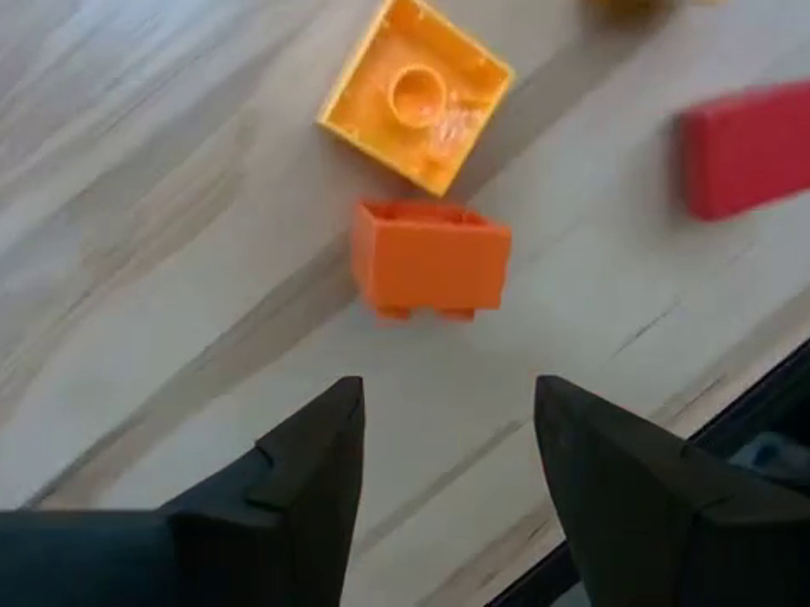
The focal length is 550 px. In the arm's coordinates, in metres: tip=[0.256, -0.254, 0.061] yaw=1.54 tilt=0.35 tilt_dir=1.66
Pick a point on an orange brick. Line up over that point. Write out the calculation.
Orange brick: at (429, 258)
Where the gripper would land: (371, 322)
Gap right in the image ≈ 0.003 m
Gap up in the image ≈ 0.026 m
Image right, in the arm's axes = (cos(yaw), sin(yaw)) = (cos(1.54), sin(1.54)) = (0.031, 1.000)
Image up, in the arm's axes = (-sin(yaw), cos(yaw)) = (-1.000, 0.031)
Move = gap right × image right + gap up × image up = 0.003 × (0.031, 1.000) + 0.026 × (-1.000, 0.031) = (-0.026, 0.004) m
New position = tip + move = (0.256, -0.254) + (-0.026, 0.004) = (0.230, -0.250) m
Length of the move = √((-0.026)² + 0.004²) = 0.026 m
Lined up before moving (within 0.02 m)? 0.026 ≥ 0.02, so no
